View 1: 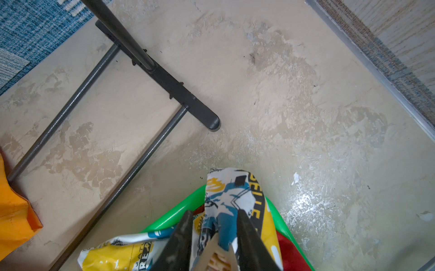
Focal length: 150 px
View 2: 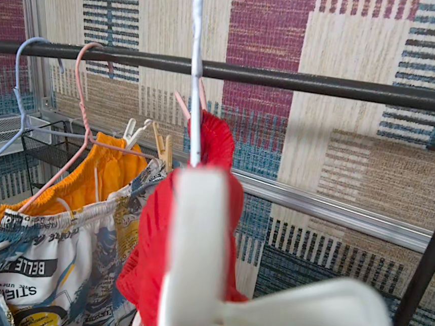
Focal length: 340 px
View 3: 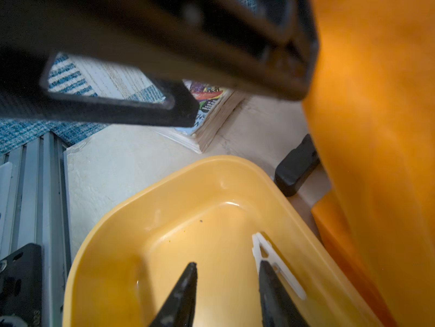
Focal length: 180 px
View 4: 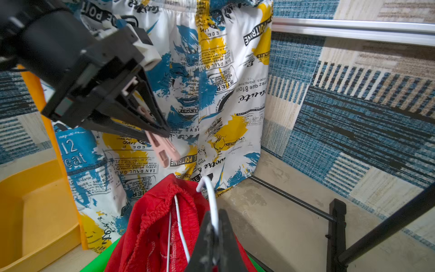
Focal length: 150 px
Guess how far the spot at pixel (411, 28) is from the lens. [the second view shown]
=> Close to 510 mm.
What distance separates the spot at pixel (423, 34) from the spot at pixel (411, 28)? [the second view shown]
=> Best guess: 18 mm.
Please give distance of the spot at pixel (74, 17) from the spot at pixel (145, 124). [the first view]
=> About 288 mm, straight-line.
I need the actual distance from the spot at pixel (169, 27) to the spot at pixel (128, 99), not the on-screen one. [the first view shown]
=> roughly 161 mm
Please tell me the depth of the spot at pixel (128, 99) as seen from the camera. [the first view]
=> The camera is 307 mm from the spot at pixel (128, 99).
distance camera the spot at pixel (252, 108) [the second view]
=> I'd estimate 649 mm.
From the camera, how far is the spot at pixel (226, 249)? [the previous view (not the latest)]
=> It's about 184 mm away.
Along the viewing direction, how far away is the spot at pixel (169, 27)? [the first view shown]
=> Its depth is about 312 mm.
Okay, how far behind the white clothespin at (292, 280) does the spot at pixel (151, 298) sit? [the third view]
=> The spot at pixel (151, 298) is farther by 27 mm.
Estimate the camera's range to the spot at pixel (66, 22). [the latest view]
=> Estimated at 130 mm.
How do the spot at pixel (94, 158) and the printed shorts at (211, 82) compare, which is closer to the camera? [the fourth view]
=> I'd say the spot at pixel (94, 158).
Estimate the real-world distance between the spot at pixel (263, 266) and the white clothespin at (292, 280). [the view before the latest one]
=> Approximately 95 mm.
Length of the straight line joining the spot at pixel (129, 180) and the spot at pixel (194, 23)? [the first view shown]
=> About 312 mm.
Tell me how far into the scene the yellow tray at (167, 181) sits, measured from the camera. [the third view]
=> It's 174 mm away.
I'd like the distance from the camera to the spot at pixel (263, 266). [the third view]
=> 82 mm from the camera.
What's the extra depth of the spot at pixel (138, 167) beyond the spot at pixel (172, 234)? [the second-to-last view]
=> My estimate is 76 mm.
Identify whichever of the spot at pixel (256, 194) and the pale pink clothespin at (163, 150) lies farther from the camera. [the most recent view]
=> the spot at pixel (256, 194)
